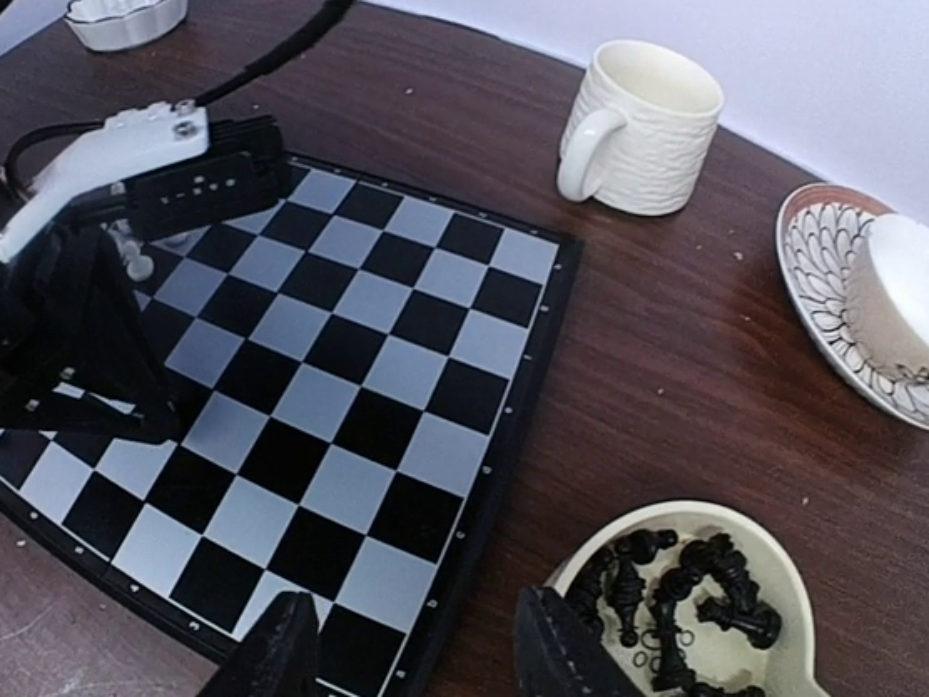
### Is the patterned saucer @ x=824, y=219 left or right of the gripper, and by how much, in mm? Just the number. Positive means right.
+310

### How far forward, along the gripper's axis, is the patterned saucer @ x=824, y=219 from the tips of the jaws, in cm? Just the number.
28.1

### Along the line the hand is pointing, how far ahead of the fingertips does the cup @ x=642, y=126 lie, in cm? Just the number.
26.3

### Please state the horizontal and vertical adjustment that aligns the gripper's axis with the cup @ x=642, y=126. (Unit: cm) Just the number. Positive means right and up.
+13.7, +6.7

